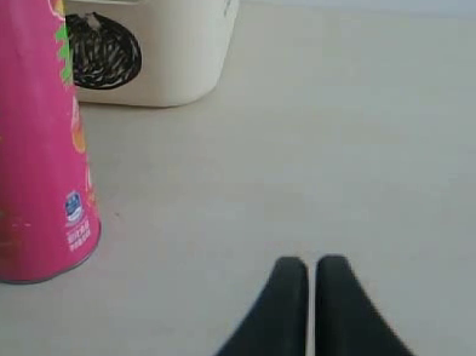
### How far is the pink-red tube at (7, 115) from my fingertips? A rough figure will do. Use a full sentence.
The gap from the gripper tips to the pink-red tube at (7, 115) is around 21 cm.

